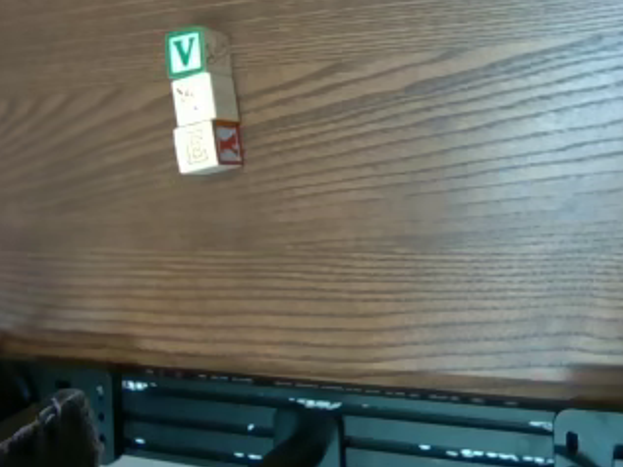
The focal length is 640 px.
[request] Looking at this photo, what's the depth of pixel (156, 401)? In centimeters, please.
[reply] Approximately 46.6 cm
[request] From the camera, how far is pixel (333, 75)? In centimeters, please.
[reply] Approximately 40.4 cm
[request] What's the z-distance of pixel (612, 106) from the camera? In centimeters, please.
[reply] Approximately 32.6 cm
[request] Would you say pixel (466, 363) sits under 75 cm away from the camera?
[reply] Yes
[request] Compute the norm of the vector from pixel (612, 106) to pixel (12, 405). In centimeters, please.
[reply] Approximately 45.3 cm
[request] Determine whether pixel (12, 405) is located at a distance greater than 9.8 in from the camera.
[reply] Yes
